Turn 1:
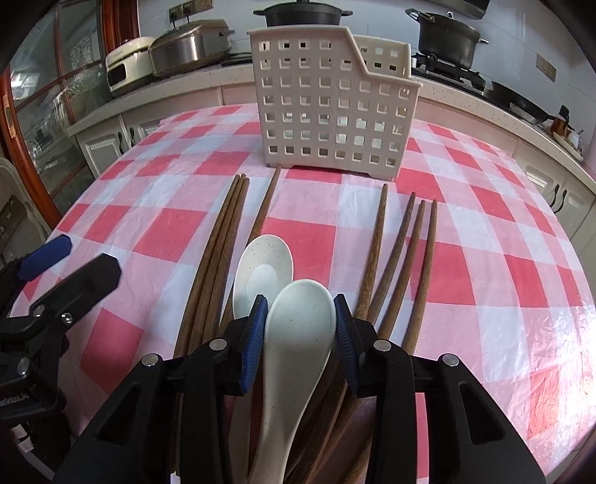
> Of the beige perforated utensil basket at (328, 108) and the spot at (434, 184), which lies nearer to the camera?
the beige perforated utensil basket at (328, 108)
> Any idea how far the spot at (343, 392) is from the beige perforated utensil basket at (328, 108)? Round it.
21 cm
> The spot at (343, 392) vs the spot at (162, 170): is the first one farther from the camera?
no
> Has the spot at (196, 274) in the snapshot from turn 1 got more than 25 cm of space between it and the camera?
no
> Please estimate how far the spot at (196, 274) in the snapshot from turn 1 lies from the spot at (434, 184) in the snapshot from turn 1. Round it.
25 cm
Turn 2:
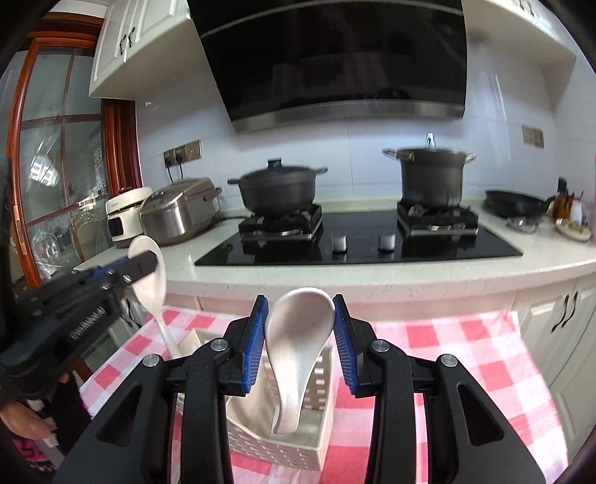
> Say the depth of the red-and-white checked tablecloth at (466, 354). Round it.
27 cm
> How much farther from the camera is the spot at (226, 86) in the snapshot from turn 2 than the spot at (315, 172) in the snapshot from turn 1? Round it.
43 cm
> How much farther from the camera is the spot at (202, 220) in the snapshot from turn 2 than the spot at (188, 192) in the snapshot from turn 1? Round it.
60 cm
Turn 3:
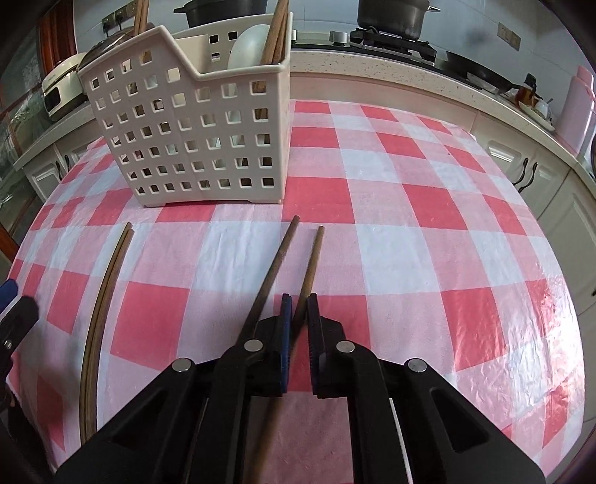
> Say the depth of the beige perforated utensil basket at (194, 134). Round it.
13 cm
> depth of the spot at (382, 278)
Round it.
14 cm
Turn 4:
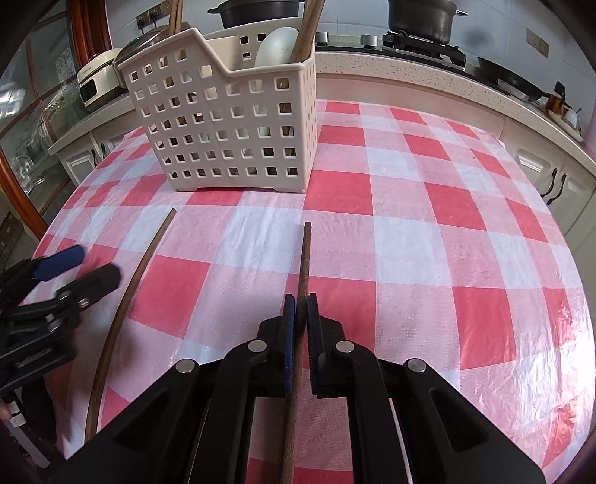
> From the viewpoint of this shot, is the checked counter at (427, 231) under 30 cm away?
yes
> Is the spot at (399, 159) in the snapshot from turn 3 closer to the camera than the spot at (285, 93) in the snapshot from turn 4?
no
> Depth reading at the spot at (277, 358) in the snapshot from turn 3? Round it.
7 cm
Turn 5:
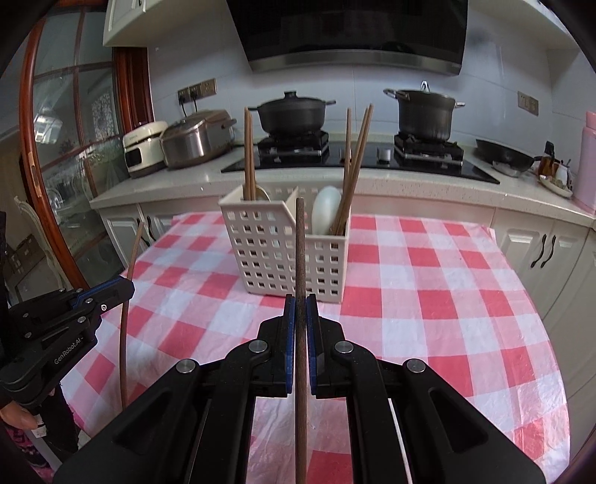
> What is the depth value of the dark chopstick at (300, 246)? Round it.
16 cm
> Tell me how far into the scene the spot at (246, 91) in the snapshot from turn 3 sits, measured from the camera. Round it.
11 cm
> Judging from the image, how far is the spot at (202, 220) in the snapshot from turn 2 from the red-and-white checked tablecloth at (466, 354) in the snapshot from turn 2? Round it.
88 cm
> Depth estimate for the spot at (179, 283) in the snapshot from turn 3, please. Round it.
14 cm
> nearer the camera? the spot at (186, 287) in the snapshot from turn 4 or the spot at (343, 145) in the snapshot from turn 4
the spot at (186, 287) in the snapshot from turn 4
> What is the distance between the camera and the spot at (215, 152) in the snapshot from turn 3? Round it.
14 cm
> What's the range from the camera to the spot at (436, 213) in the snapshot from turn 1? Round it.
19 cm
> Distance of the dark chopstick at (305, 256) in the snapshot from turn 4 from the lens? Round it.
15 cm
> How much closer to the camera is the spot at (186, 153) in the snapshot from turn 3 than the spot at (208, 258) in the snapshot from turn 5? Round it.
29 cm
